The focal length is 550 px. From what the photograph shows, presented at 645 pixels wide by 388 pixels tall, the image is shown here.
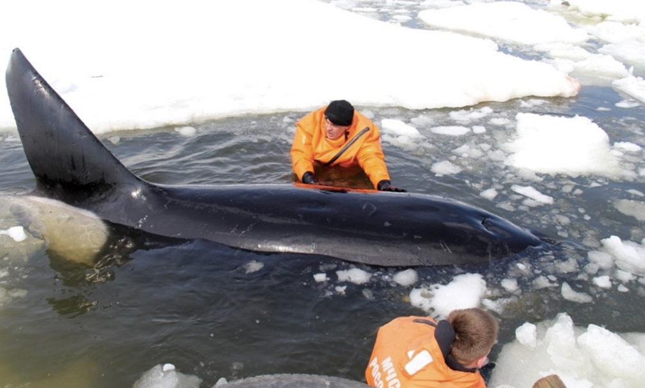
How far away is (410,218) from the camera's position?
5035mm

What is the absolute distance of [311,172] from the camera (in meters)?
6.87

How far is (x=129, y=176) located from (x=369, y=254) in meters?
2.30

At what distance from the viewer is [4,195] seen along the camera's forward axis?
560 centimetres

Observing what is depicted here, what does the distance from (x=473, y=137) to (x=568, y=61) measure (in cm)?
670

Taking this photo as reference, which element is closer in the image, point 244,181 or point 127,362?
point 127,362

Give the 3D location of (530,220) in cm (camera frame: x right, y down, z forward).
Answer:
(239, 30, 633)

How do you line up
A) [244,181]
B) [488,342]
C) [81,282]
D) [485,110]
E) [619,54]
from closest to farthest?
1. [488,342]
2. [81,282]
3. [244,181]
4. [485,110]
5. [619,54]

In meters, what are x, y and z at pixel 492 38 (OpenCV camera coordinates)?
(5.12, -4.68, 16.56)

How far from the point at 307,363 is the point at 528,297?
2.10 m

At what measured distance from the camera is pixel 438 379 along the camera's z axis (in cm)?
317

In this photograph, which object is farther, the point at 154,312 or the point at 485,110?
the point at 485,110

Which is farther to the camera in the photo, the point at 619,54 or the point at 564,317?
the point at 619,54

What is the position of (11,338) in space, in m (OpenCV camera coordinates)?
(-2.33, 1.09, 4.12)

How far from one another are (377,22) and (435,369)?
11896 millimetres

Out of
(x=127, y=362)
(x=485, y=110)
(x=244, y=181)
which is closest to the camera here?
(x=127, y=362)

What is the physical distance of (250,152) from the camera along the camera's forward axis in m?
7.99

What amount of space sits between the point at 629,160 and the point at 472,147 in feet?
7.52

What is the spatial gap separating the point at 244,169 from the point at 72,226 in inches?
113

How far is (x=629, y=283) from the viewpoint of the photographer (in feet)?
16.9

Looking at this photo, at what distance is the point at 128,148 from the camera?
794 cm

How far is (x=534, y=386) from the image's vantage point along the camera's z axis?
11.0 feet

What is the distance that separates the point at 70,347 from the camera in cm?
407
